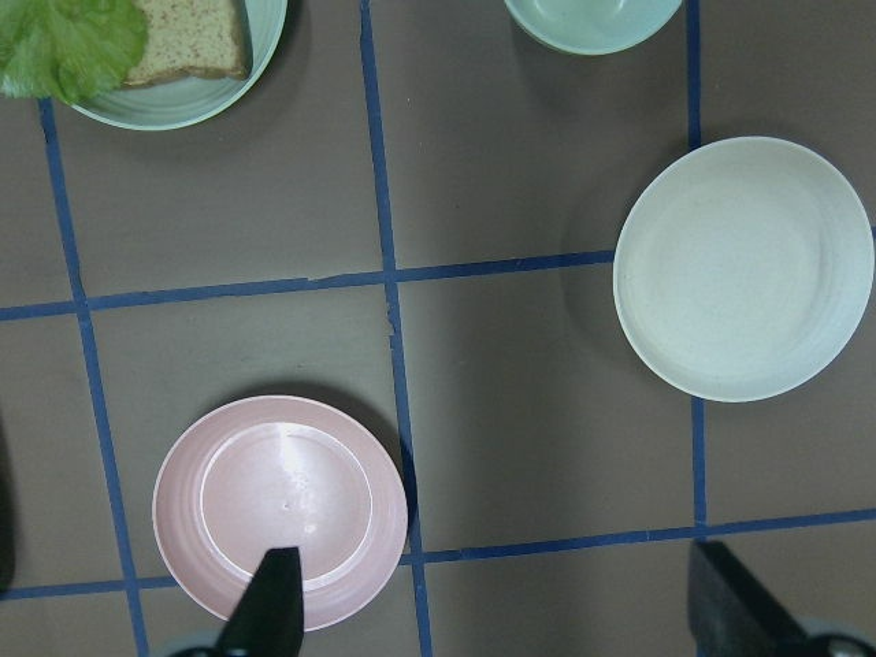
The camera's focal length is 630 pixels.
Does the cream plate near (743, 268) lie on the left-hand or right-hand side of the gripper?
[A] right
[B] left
[A] right
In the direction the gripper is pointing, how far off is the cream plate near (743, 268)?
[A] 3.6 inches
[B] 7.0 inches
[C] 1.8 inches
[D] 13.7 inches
[D] 13.7 inches
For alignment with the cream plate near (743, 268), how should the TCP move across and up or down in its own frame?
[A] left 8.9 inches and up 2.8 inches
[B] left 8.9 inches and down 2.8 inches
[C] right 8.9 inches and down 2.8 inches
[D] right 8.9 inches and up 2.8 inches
[D] right 8.9 inches and up 2.8 inches
